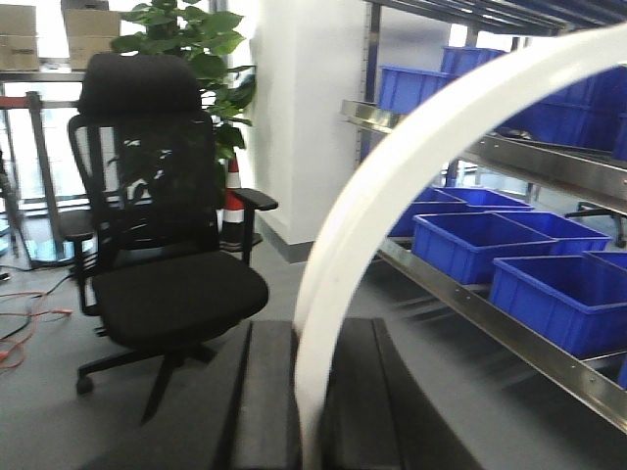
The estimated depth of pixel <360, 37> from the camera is 222 cm.
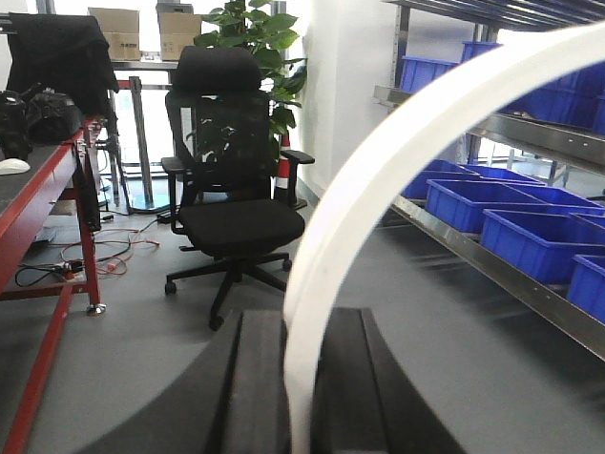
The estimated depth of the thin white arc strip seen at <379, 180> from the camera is 8 cm.
